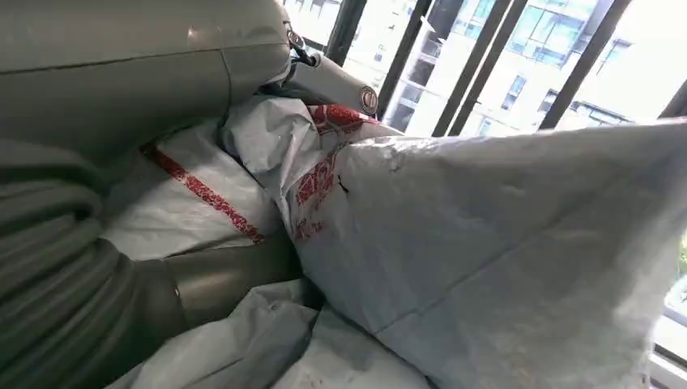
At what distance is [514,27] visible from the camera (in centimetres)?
264.2

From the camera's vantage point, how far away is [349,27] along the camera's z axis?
3184mm

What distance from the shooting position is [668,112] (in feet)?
7.549

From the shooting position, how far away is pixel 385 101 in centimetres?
314.8
